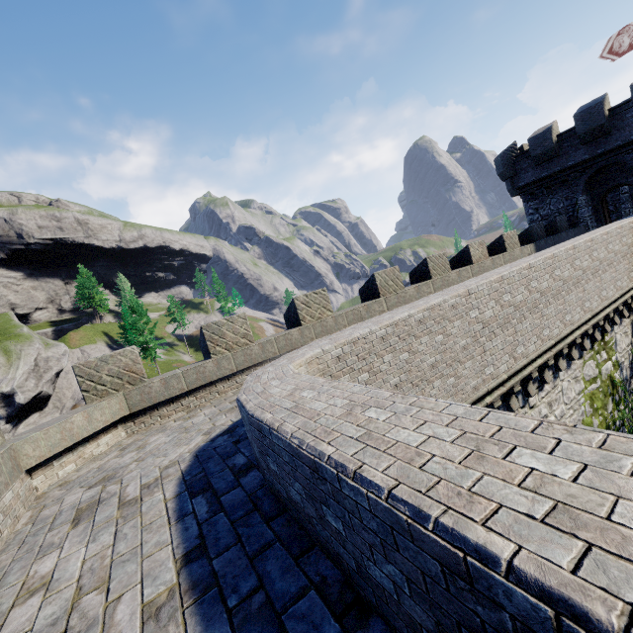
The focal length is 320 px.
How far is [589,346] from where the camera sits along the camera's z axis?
11.4 metres

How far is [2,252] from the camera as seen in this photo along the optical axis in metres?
59.8

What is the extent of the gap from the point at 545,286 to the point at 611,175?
1723 centimetres

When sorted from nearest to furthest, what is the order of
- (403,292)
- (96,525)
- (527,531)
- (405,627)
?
(527,531) < (405,627) < (96,525) < (403,292)

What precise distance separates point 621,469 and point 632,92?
2513 cm

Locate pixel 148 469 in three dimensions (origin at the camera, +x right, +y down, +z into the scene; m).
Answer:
(-2.80, 2.55, 5.28)

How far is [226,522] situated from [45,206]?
86870 mm

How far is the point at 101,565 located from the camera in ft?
10.6

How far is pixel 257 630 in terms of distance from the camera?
2115mm

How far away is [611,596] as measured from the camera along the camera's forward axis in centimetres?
85

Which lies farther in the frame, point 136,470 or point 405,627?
point 136,470

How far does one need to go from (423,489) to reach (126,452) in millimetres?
6938

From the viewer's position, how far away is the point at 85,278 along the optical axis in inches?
2443

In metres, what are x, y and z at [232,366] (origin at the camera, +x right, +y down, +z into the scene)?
(-2.33, 1.39, 8.82)

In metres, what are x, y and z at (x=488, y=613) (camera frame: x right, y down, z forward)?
(0.60, 1.05, 1.11)

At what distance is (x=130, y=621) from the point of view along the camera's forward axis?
8.10ft

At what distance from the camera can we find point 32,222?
200ft

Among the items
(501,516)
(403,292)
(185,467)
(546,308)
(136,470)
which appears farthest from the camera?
(403,292)

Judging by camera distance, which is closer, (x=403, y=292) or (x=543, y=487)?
(x=543, y=487)

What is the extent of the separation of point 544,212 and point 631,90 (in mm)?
7261

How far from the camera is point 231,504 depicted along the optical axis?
11.7ft

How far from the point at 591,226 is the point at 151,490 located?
2728 cm

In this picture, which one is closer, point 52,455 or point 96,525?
point 96,525
